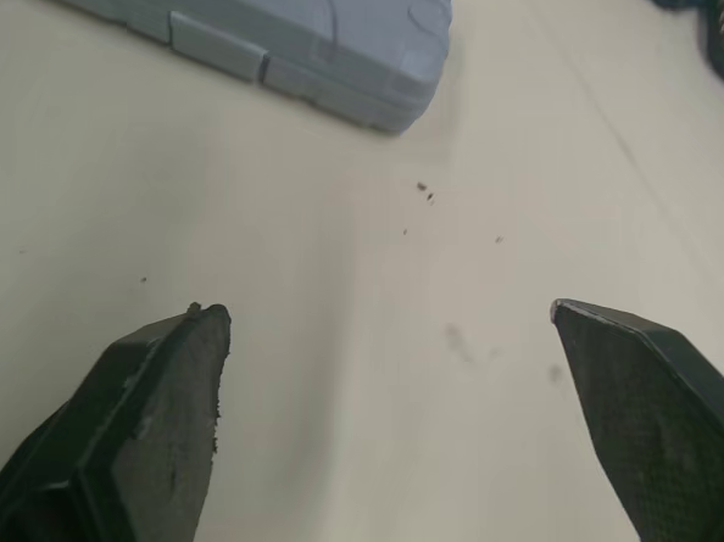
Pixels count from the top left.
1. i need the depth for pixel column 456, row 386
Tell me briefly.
17.0 cm.
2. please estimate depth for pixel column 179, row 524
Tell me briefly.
Pixel column 179, row 524 sits about 6.8 cm away.
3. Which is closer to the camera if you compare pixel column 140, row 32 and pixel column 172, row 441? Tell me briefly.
Pixel column 172, row 441 is in front.
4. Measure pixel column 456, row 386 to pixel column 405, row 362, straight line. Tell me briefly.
Close to 2.0 cm.
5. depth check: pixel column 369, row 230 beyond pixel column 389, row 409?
Yes
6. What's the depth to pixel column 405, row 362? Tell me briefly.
Estimated at 16.9 cm.
